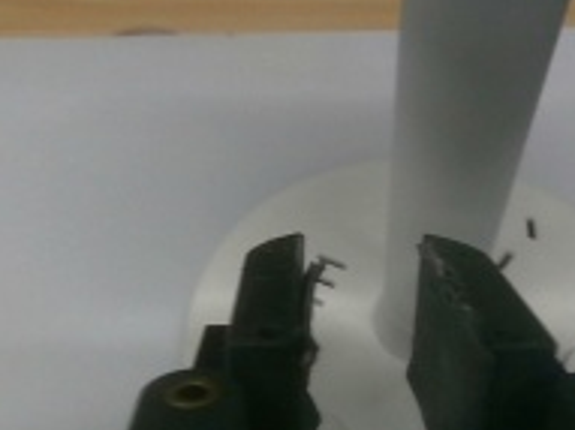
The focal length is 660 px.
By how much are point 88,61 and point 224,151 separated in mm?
86

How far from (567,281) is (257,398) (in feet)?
0.382

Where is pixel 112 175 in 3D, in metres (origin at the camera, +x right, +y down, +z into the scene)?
(-0.063, -0.014, 0.239)

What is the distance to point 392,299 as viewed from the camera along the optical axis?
0.146 metres

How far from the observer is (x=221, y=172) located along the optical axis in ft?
0.779

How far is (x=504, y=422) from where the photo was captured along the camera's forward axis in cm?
7.4

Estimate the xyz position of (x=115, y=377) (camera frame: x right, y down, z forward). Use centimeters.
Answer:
(-4.8, 4.6, 18.3)

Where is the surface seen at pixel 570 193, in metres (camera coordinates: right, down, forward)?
(0.098, -0.007, 0.224)

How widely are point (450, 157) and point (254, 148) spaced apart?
13.9cm

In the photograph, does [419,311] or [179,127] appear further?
[179,127]

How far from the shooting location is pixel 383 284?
152mm

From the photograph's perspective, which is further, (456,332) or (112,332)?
(112,332)

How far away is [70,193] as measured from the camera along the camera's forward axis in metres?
0.233

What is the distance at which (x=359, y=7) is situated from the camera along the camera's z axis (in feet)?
1.112

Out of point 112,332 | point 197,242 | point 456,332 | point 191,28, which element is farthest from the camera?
point 191,28

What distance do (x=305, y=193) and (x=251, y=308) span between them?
0.105 meters

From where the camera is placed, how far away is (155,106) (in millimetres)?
265

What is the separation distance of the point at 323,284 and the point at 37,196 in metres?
0.121

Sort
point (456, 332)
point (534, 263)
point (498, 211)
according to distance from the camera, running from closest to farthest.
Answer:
point (456, 332), point (498, 211), point (534, 263)

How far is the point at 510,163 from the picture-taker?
0.380ft

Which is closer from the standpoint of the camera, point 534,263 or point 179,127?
point 534,263

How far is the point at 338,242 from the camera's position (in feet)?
0.568

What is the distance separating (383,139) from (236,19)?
13.2 cm
